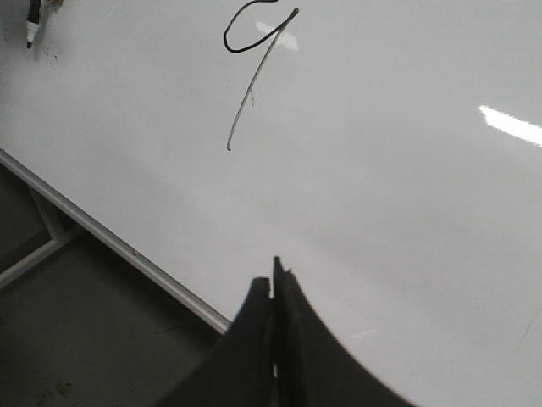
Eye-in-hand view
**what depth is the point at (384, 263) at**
351 mm

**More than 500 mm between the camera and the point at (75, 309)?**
yes

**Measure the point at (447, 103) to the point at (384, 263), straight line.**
136 mm

